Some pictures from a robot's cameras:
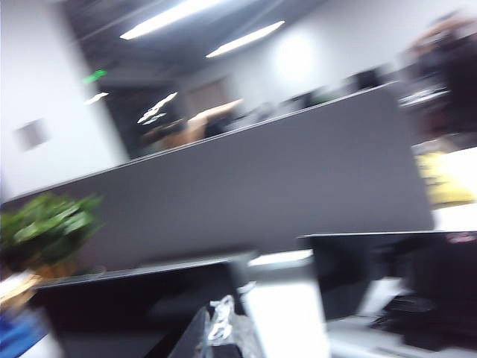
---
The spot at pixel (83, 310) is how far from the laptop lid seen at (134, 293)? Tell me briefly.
roughly 13.8 cm
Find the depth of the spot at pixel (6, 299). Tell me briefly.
I'd say 89.6 cm.
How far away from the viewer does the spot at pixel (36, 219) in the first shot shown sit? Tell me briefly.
Estimated at 63.7 cm.
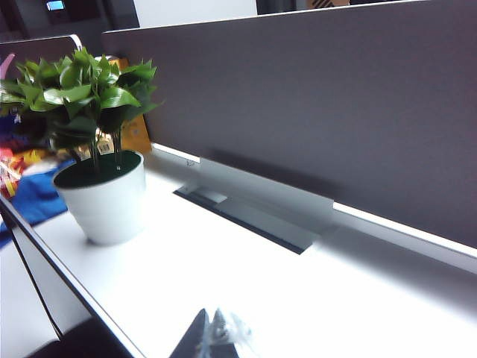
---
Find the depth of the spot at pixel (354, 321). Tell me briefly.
I'd estimate 42.3 cm.
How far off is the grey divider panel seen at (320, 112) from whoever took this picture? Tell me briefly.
Roughly 55.8 cm from the viewpoint.
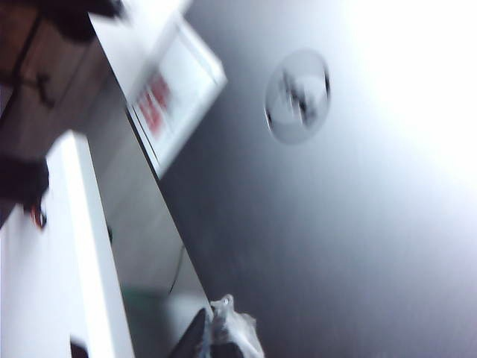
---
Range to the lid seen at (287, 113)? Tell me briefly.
Estimated at 18.8 cm.
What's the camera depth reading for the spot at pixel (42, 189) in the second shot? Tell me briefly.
81.4 cm from the camera.
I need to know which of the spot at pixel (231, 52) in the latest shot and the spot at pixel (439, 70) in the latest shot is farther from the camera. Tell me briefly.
The spot at pixel (231, 52) in the latest shot is deeper.
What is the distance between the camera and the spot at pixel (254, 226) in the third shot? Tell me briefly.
I'd say 19.6 cm.
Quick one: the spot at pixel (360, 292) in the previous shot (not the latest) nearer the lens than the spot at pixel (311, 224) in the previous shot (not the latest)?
yes
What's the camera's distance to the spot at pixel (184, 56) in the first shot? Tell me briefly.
Maybe 558.3 cm.
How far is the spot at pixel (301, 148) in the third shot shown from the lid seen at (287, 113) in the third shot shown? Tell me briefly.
I'd say 2.2 cm.
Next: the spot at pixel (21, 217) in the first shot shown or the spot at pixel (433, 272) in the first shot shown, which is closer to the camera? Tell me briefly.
The spot at pixel (433, 272) in the first shot shown is closer to the camera.
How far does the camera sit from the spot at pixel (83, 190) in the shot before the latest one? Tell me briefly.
Maybe 54.9 cm.
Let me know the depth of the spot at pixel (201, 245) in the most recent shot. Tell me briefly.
It's roughly 22.4 cm from the lens.
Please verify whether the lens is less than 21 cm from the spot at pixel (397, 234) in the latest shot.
yes
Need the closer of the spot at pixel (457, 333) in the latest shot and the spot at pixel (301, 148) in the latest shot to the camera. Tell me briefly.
The closer one is the spot at pixel (457, 333) in the latest shot.
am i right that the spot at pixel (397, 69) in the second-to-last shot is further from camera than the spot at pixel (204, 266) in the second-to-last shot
no
